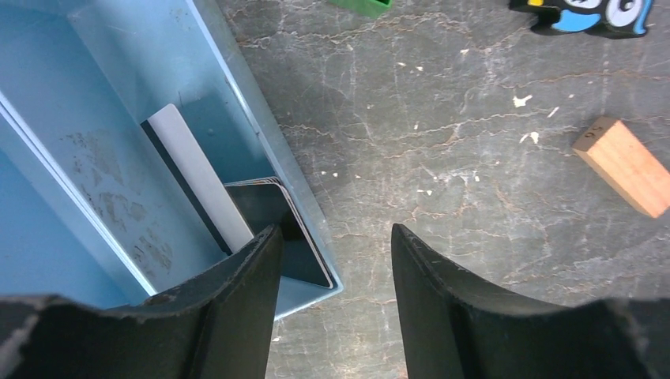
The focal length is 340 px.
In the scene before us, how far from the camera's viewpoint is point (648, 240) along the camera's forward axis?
0.241 m

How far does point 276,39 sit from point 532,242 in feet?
0.689

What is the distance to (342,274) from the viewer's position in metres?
0.233

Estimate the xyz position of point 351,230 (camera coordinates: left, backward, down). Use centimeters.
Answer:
(-0.7, -22.2, 2.6)

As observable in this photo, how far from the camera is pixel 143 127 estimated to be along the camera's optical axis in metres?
0.174

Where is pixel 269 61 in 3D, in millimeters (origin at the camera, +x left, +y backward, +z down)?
(39, -184, -70)

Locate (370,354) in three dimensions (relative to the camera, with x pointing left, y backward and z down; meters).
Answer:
(-0.023, -0.259, 0.125)

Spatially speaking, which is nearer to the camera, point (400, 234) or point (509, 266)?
point (400, 234)

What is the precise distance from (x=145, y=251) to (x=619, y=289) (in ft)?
1.036

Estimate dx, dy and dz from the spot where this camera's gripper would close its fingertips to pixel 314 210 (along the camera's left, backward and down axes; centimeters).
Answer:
(1.4, -6.7, -0.6)

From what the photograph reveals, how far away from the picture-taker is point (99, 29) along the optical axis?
167 mm

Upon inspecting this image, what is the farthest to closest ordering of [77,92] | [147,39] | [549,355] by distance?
[147,39] > [77,92] > [549,355]

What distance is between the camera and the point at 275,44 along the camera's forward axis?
0.596 feet

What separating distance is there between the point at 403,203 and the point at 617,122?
13.1cm

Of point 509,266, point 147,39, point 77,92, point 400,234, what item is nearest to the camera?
point 400,234

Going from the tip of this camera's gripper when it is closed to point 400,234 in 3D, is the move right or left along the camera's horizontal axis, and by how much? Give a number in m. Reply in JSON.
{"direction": "right", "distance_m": 0.024}

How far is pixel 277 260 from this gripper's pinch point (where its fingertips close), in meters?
0.031

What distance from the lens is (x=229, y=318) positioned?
0.248 ft

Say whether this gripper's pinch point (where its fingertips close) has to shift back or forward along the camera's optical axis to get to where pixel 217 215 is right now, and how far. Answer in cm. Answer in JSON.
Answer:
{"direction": "forward", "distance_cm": 2.9}

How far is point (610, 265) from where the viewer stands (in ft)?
0.809

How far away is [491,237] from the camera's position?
0.759 ft

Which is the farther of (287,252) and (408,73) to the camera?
(408,73)

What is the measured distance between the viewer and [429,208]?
8.69 inches

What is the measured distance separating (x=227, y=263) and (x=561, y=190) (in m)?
0.218

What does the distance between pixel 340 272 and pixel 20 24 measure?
204 millimetres

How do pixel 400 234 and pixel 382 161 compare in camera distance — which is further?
pixel 382 161

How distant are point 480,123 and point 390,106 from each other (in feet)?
0.184
